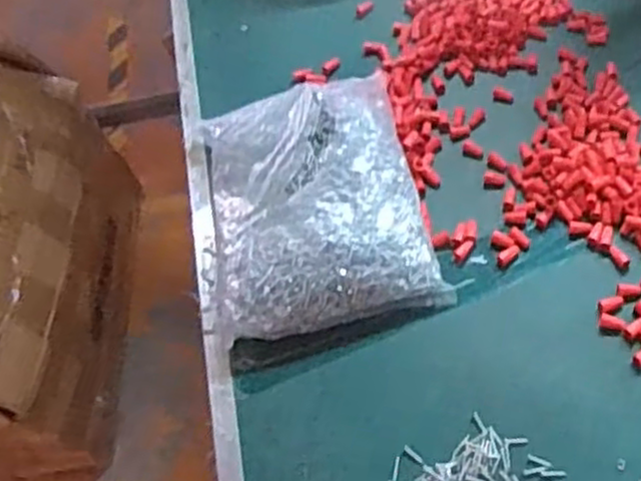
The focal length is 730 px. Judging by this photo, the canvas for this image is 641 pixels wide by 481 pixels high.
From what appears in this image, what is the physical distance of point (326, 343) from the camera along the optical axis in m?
0.683

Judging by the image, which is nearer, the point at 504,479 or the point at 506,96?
the point at 504,479

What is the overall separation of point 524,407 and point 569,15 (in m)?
0.468

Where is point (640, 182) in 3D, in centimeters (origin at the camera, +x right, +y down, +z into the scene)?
(31.4, -5.6, 66.7)

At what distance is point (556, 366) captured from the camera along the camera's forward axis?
616mm

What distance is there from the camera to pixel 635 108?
2.378ft

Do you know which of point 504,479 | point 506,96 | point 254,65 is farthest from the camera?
point 254,65

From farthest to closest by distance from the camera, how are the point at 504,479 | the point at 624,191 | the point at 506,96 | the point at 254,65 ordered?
1. the point at 254,65
2. the point at 506,96
3. the point at 624,191
4. the point at 504,479

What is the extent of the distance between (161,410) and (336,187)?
941mm

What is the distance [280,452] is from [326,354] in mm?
91

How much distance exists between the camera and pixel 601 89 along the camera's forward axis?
742mm

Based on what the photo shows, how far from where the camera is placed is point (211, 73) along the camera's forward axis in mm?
897

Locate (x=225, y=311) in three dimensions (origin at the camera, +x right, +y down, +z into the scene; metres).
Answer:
(-0.080, 0.063, 0.703)

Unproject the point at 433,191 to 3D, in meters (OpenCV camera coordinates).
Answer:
(0.115, -0.049, 0.729)

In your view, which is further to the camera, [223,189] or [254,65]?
[254,65]

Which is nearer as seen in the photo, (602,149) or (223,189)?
(602,149)

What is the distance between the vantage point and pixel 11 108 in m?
1.355

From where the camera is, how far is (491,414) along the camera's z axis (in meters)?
0.612

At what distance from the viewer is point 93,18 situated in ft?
6.962

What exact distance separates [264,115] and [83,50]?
5.107ft

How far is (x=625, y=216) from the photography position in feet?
2.156

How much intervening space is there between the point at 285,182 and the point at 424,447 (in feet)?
0.888

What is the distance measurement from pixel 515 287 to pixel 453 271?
0.061m
